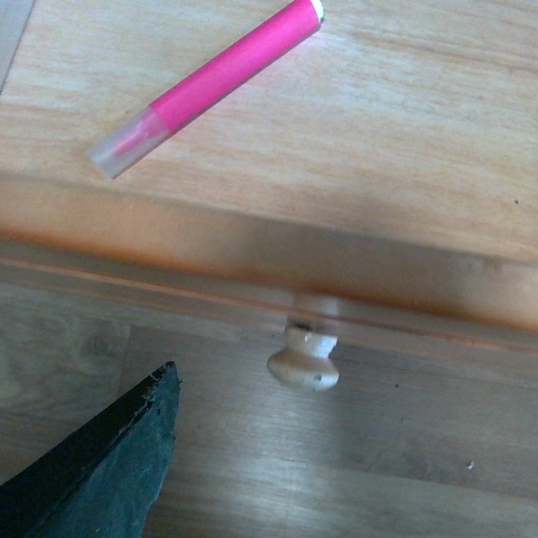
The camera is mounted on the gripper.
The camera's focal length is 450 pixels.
From the current fingertip position, the pink marker at pixel (x=207, y=89) is reached by moving 2.3 in left, 1.6 in up and 5.6 in forward.
The end effector points straight at the drawer at pixel (x=408, y=275) after shifting 0.4 in right and 1.0 in up.
The drawer at pixel (x=408, y=275) appears at a camera distance of 3.5 in.
